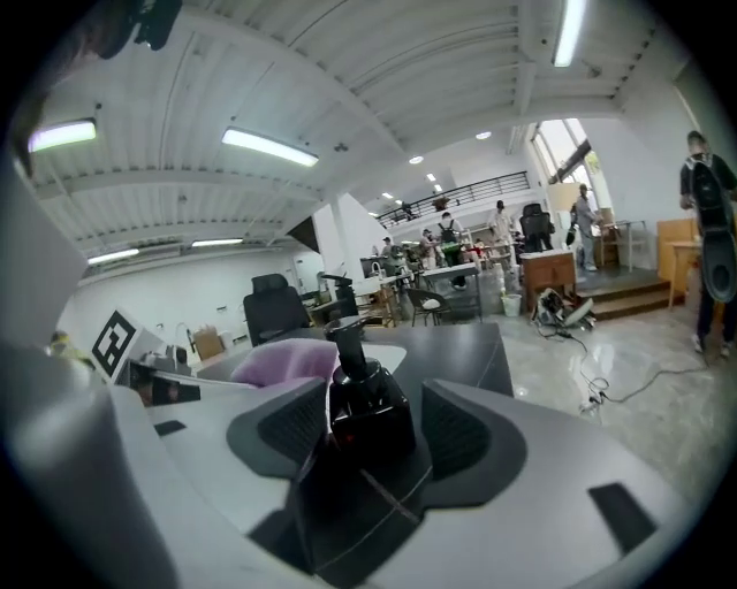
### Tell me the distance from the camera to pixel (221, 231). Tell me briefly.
3.11 meters, roughly.

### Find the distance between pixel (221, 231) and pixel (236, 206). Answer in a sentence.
It's about 0.88 meters.

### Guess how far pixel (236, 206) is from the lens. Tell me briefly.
About 2.74 meters.

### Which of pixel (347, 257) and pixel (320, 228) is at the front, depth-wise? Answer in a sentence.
Pixel (347, 257) is the nearer one.

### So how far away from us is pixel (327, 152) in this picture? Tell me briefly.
Estimated at 2.17 meters.

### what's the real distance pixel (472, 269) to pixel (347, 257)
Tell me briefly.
Roughly 2.22 meters in a straight line.

